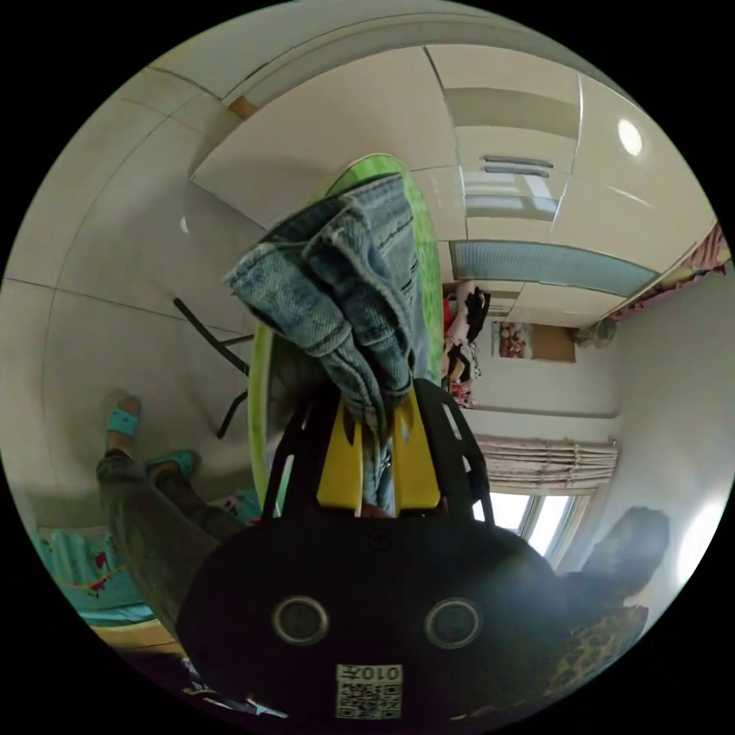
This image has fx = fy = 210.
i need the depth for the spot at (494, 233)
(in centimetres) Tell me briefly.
It's roughly 82.4 cm from the lens.

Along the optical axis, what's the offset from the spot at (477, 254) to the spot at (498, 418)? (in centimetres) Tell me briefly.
About 112.7 cm further away.

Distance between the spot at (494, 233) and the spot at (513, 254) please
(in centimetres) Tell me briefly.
Just about 22.2 cm.

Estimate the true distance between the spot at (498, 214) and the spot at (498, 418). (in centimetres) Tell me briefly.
roughly 209.9 cm

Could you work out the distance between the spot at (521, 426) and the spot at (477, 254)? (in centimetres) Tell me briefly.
approx 196.1 cm

